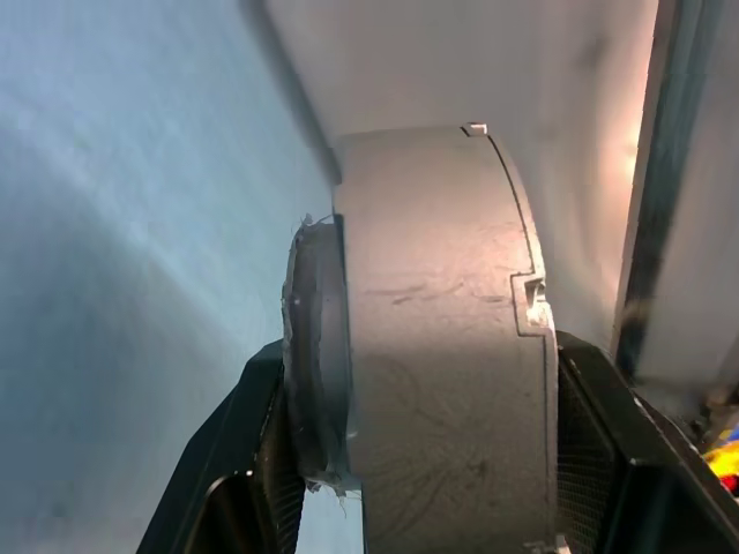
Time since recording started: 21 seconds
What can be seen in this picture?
Two black gripper jaws are on either side of a scuffed grey object with a curved edge, in front of pale bluish and grey surfaces.

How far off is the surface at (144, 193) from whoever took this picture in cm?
18.2

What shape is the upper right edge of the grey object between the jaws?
Curved, like an arc

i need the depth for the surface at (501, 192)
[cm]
7.7

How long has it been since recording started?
It has been 21 seconds since recording started.

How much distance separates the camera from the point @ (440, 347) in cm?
6.4

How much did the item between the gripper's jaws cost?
The photo can't show what it cost.

